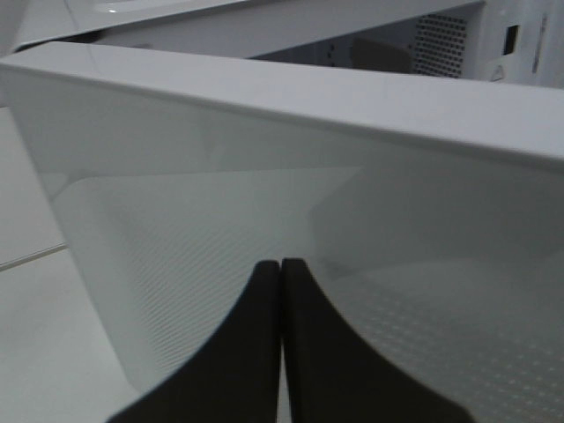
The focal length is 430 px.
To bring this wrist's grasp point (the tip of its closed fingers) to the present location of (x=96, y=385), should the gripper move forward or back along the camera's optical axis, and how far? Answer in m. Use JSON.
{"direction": "forward", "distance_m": 0.229}

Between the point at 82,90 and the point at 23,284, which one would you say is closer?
the point at 82,90

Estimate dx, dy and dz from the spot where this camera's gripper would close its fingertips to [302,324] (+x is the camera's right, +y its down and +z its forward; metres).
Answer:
(0.004, -0.006, -0.036)

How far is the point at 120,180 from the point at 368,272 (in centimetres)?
10.4

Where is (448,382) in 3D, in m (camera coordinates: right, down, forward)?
(0.050, 0.056, 0.130)

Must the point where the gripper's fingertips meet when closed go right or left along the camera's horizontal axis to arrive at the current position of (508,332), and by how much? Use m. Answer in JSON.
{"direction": "right", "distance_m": 0.056}

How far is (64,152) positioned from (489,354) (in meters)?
0.171

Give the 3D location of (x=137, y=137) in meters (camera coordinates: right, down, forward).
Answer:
(-0.049, -0.019, 0.151)

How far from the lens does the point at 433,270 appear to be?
112mm

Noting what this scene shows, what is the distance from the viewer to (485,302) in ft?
0.354

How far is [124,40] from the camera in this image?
0.201 m

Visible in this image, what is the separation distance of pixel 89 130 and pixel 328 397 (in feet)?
0.458

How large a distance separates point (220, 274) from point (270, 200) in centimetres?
5.2

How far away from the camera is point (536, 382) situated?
112 mm

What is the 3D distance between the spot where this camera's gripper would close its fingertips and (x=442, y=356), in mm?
49

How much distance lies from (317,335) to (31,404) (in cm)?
35.7

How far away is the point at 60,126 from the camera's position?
0.569ft

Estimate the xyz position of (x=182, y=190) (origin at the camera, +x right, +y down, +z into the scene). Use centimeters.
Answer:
(-3.4, 0.0, 15.3)

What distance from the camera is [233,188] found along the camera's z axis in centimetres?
13.8

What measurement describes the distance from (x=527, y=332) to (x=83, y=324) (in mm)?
396

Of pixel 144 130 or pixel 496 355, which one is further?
pixel 144 130

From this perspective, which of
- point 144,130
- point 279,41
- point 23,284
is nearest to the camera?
point 144,130

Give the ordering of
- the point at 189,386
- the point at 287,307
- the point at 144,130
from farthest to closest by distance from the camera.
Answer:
the point at 144,130
the point at 287,307
the point at 189,386

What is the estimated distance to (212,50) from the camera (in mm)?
221

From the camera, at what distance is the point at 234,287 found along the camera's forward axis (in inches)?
6.61

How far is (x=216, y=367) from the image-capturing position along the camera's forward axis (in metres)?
0.071
